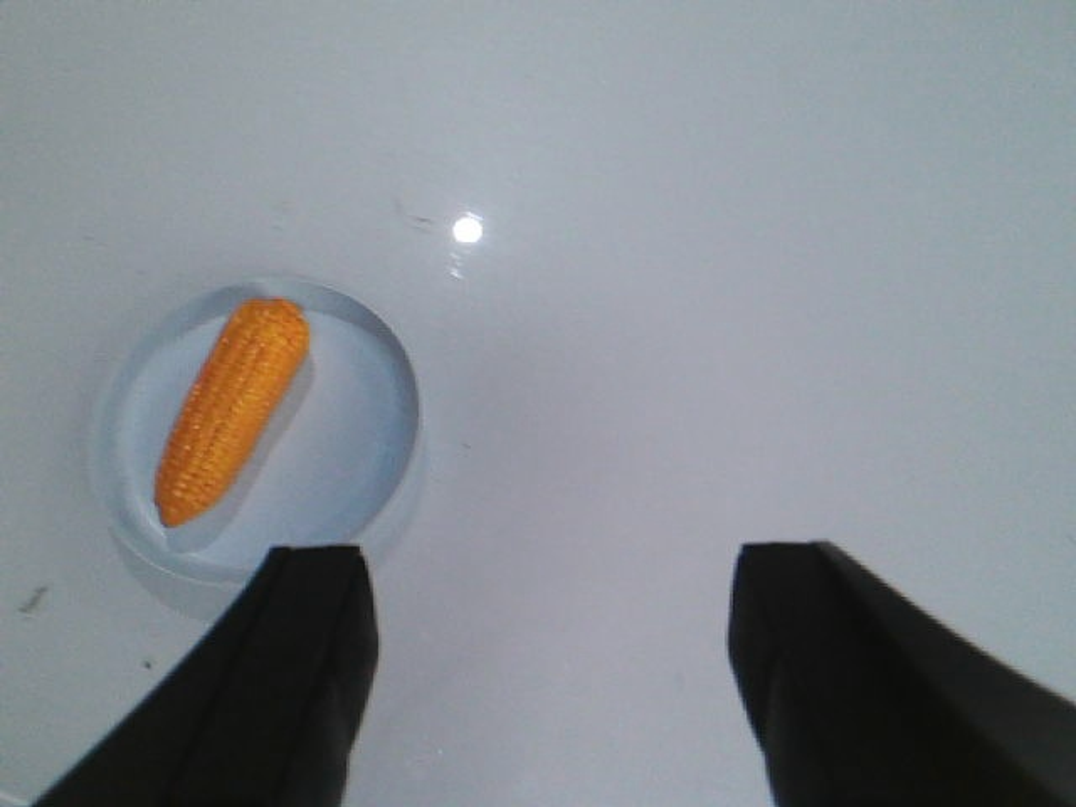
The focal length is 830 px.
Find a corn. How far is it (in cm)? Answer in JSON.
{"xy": [256, 357], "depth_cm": 45.8}
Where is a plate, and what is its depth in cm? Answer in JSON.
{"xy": [323, 478], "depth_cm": 48.2}
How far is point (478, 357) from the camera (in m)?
0.511
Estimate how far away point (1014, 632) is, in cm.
47.6
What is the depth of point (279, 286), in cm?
51.7
